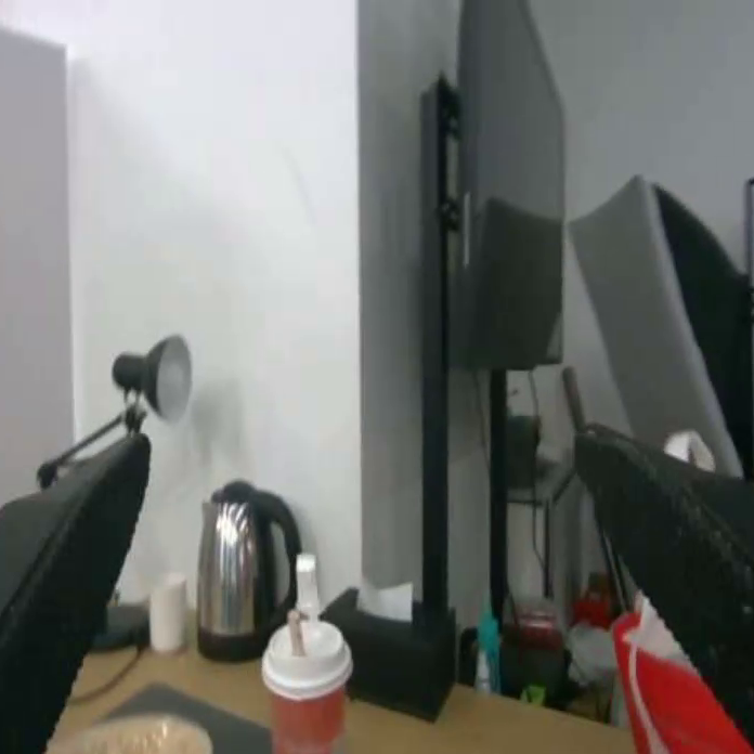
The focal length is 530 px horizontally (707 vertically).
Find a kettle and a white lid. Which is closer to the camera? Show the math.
Kettle: at (239, 608), depth ≈ 95.4 cm
White lid: at (301, 678), depth ≈ 48.5 cm
Compare the depths: 48.5 < 95.4
Closer to the camera: white lid
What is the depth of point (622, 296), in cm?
166.8
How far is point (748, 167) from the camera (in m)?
2.463
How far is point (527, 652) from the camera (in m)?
1.288
